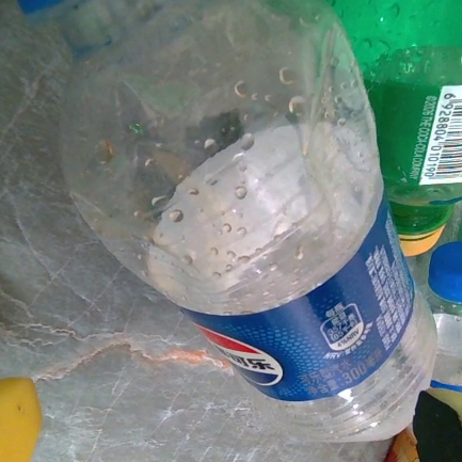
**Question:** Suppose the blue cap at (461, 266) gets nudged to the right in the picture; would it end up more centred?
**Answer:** no

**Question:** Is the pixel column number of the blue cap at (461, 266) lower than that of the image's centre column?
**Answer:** no

